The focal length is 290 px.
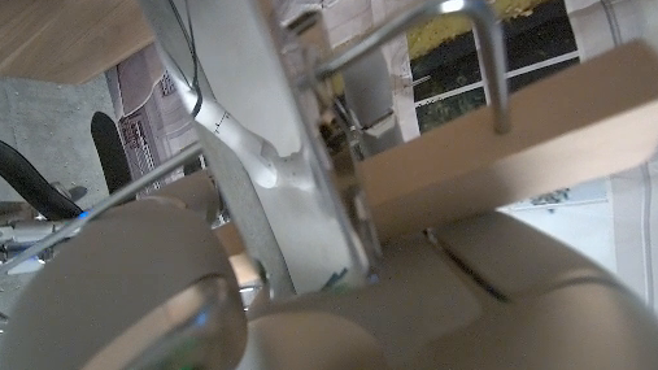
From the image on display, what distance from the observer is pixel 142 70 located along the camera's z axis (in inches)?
26.03

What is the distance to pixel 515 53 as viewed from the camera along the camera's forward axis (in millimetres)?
317

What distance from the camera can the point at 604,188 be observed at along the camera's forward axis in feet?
0.966

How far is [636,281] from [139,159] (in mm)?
901

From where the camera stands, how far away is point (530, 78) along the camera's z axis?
1.015ft

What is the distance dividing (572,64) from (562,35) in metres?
0.028

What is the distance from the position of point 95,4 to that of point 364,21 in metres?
0.447

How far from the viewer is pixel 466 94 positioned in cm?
33.8

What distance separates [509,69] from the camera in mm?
319

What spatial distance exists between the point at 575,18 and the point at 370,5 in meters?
0.228

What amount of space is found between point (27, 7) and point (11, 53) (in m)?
0.194

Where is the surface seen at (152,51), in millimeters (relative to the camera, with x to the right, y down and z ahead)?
(-415, -288, 638)

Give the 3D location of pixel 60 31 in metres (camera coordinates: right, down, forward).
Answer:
(-0.507, -0.265, 0.496)

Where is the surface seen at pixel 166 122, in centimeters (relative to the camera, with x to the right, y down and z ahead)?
(-39.4, -13.8, 66.3)

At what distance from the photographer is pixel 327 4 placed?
1.456 ft

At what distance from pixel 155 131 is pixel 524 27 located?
28.80 inches

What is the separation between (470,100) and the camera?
33.5 cm

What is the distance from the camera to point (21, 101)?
2.047 feet
